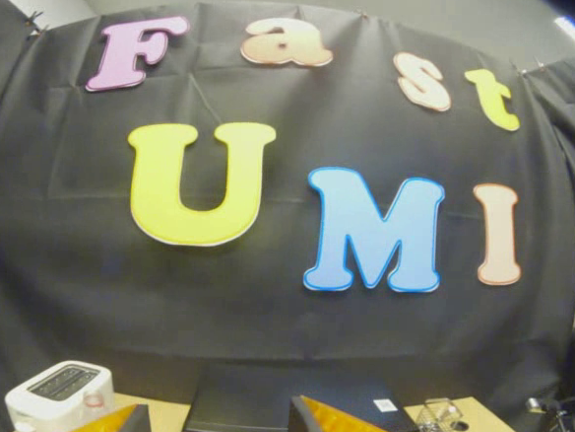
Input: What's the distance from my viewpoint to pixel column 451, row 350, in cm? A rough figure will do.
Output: around 72 cm
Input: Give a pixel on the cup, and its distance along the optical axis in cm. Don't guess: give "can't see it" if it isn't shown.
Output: can't see it
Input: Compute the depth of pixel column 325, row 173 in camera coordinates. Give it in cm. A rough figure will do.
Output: around 74 cm
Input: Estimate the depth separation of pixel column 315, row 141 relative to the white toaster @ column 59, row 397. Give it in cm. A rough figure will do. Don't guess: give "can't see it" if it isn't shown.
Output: around 44 cm
